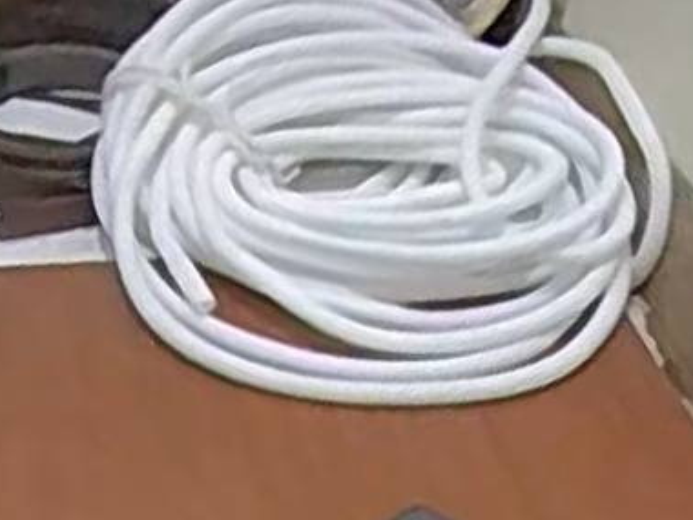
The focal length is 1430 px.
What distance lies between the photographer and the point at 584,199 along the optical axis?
1.228 metres

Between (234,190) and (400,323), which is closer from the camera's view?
(400,323)

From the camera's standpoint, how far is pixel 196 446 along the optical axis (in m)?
1.028

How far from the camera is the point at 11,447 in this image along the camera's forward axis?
1026 mm

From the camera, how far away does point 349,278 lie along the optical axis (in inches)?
45.81

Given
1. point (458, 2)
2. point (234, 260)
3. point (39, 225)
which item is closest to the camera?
point (234, 260)

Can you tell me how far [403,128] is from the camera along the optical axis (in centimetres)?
139.4

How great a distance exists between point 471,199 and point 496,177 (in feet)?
0.266

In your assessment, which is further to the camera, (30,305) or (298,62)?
(298,62)

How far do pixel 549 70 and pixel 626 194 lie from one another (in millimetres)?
191

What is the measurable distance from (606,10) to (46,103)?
23.70 inches

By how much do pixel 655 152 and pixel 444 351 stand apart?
0.289 metres

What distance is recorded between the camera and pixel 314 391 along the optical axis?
3.538 ft

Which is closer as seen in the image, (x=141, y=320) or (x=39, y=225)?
(x=141, y=320)

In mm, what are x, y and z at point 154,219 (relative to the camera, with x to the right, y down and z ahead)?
(-161, -33, 1185)

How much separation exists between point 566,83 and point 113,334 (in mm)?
485

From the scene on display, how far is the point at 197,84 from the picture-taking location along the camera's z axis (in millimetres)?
1344

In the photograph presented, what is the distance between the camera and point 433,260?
1.159m

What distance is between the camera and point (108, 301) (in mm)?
1183

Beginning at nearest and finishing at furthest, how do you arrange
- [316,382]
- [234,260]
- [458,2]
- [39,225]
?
[316,382] → [234,260] → [39,225] → [458,2]

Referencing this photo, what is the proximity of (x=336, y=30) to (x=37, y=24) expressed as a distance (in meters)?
0.403

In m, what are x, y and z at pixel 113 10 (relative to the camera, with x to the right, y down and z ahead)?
(-0.259, -0.278, 1.592)

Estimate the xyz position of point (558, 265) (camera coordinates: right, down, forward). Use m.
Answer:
(0.173, 0.005, 1.178)
